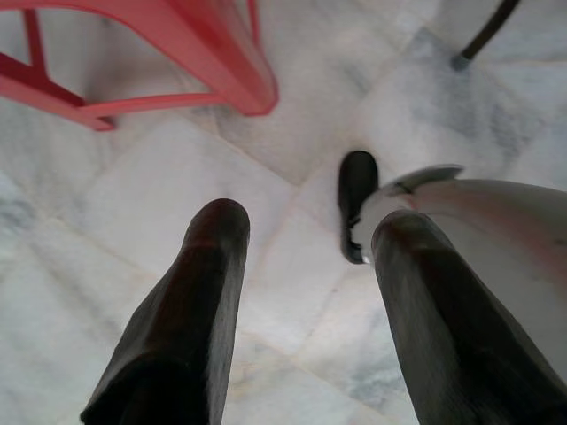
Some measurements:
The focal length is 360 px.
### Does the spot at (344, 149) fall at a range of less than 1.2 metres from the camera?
yes

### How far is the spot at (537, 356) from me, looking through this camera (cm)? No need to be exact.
6 centimetres

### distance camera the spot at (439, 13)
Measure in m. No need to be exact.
0.60 metres

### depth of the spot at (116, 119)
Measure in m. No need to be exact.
0.64 metres

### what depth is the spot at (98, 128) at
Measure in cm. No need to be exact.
62 centimetres

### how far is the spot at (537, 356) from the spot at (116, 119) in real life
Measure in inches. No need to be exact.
28 inches

